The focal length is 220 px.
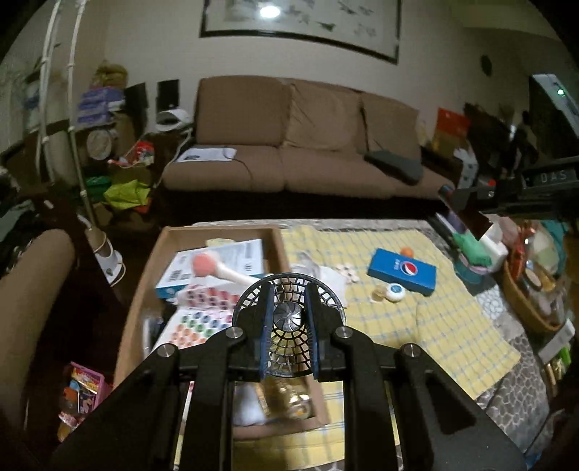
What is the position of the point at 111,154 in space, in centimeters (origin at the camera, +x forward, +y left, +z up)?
(108.3, 118.3, 53.1)

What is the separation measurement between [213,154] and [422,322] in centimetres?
115.6

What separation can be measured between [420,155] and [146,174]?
1.950 meters

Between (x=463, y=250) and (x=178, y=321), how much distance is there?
2.234 feet

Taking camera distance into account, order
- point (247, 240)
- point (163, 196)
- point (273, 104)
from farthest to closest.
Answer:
point (273, 104) > point (163, 196) > point (247, 240)

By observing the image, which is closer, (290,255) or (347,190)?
(290,255)

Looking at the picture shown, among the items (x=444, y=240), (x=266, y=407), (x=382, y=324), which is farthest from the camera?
(x=444, y=240)

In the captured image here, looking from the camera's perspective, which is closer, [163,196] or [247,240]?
[247,240]

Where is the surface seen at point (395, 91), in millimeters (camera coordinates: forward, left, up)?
(1528, -960, 1272)

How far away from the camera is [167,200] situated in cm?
103.6

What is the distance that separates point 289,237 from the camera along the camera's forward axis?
1.816ft

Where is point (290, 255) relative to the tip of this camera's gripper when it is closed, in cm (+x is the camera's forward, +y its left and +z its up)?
(36.8, -0.5, -1.4)

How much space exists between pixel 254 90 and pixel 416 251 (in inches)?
54.44

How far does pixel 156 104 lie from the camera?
1268 millimetres

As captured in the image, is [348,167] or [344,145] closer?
[348,167]

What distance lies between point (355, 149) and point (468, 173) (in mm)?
1230

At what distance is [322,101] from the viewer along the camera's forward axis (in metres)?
1.296

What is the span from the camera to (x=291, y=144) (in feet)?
4.444

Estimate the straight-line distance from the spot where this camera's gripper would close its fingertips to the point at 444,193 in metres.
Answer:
0.149

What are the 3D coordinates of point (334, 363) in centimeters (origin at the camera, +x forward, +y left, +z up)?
(6.8, -1.6, -4.6)

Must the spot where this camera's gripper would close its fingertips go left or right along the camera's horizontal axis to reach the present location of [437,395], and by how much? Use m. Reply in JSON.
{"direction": "right", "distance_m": 0.048}

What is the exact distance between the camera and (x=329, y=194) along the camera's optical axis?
1.079 meters

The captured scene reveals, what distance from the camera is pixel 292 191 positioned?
1.062 m

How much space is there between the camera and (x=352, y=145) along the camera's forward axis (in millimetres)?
1422

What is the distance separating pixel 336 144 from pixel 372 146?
11.81 inches

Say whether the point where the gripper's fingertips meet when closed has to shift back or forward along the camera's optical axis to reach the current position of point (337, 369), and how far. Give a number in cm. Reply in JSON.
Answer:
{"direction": "back", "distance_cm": 6.5}

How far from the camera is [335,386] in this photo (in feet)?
0.857
